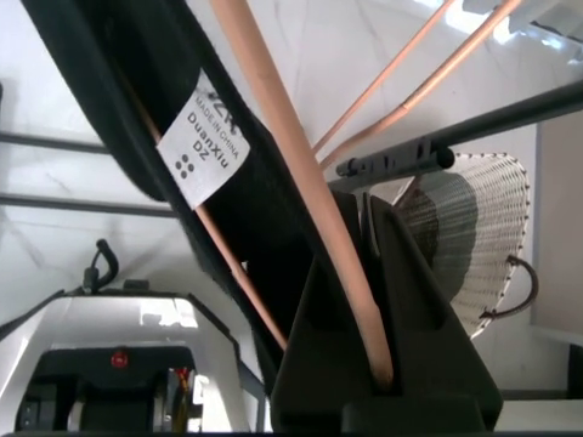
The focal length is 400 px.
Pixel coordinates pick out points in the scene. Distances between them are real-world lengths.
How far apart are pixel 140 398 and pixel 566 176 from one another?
140.4cm

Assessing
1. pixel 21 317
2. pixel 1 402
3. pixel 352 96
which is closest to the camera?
pixel 1 402

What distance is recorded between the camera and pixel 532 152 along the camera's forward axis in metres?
1.353

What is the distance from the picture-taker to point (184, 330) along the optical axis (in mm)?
832

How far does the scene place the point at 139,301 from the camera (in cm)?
81.0

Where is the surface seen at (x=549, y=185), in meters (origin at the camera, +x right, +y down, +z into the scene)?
(0.901, -0.117, 1.299)

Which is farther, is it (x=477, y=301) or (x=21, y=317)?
(x=21, y=317)

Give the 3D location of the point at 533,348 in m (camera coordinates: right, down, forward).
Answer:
(0.868, 0.469, 1.337)

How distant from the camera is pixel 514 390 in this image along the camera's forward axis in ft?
4.310

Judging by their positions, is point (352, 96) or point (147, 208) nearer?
point (147, 208)

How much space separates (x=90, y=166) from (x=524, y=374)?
1.516 meters

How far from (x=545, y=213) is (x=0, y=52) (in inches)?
64.40

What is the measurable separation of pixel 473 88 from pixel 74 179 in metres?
1.216

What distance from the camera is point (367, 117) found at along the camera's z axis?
3.871ft

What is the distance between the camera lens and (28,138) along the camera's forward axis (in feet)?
3.152

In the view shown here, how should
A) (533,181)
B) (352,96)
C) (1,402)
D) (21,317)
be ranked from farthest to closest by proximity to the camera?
(533,181) > (352,96) > (21,317) > (1,402)

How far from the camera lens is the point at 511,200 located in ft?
2.722

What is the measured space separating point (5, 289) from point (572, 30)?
1.915 m

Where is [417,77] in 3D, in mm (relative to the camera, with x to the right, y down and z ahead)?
(399, -449, 1218)

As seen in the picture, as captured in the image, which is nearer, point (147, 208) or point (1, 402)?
point (1, 402)

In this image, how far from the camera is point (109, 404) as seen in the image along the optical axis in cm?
84.9

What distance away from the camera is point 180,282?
105.1 centimetres

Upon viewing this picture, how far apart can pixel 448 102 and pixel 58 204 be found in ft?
3.785
